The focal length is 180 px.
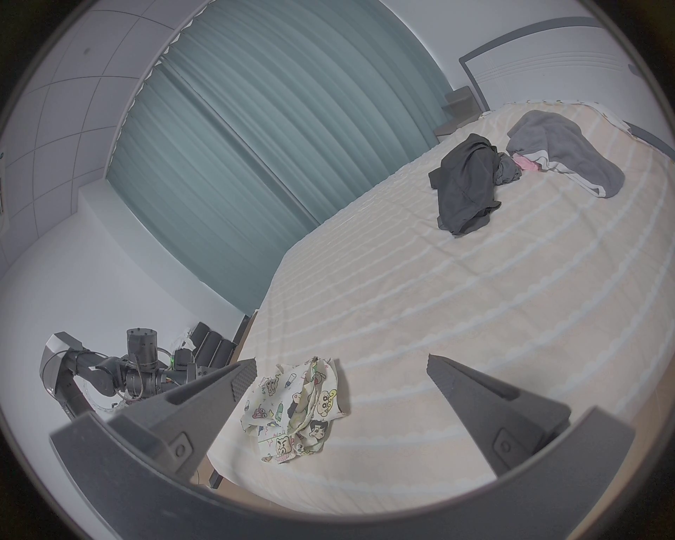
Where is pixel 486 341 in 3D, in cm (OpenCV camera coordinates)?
(23.0, 11.0, 22.1)

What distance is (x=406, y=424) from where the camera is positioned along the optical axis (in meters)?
0.21

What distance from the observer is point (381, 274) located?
0.51m

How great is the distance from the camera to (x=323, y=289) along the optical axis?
2.216 feet

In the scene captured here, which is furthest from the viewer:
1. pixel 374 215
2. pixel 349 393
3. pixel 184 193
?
pixel 184 193

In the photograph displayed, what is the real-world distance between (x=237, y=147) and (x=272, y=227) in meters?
0.81

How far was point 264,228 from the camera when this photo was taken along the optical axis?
1.70 m

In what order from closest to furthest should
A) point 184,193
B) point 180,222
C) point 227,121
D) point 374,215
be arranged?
point 374,215 → point 227,121 → point 184,193 → point 180,222

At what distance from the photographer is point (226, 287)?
6.903 feet

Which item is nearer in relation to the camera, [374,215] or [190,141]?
[374,215]

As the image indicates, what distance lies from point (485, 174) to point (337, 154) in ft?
4.11

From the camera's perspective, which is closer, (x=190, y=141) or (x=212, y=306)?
(x=190, y=141)

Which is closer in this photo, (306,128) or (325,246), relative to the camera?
(325,246)

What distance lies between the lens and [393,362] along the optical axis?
0.31 m

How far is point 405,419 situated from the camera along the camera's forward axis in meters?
0.22

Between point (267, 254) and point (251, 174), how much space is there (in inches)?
32.39

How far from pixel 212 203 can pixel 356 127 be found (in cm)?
148.5

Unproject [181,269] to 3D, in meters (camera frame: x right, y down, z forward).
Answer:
(-1.917, -0.013, 1.824)

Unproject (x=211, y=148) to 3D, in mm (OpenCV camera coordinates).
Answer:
(-1106, -1071, 1217)

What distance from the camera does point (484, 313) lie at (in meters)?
0.25

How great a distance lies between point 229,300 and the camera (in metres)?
2.22

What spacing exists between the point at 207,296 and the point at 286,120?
84.32 inches

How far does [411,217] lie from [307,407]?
63.1cm
